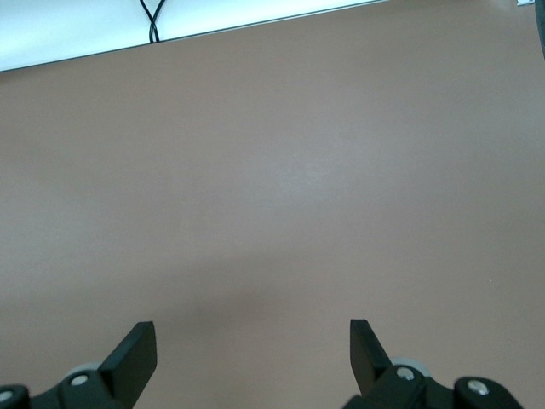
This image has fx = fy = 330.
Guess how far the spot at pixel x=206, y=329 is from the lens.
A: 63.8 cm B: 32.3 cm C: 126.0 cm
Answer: A: 63.8 cm
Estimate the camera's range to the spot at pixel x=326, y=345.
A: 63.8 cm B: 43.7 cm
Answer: A: 63.8 cm
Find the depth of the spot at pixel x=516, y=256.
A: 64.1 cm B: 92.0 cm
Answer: A: 64.1 cm
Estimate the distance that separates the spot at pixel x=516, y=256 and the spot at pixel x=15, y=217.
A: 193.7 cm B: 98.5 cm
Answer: B: 98.5 cm
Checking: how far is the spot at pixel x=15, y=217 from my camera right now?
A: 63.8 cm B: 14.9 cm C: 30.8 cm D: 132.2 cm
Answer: A: 63.8 cm
